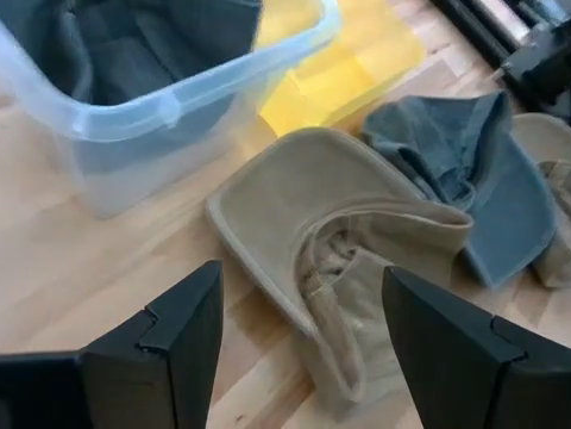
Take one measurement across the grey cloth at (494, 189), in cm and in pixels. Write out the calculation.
True span ≈ 22.1 cm
Edge pixels: (419, 98), (543, 248)
Span in pixels = √((543 − 419)² + (248 − 98)²) = 195 px
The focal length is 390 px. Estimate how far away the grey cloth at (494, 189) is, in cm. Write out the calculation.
Depth = focal length × true span / span in pixels = 390 × 22.1 / 195 = 44.2 cm
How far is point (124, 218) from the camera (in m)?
0.295
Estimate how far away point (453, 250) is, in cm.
33.6
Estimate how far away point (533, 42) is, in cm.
59.2
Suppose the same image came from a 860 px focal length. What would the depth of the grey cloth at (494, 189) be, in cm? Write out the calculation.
Depth = focal length × true span / span in pixels = 860 × 22.1 / 195 = 97.5 cm
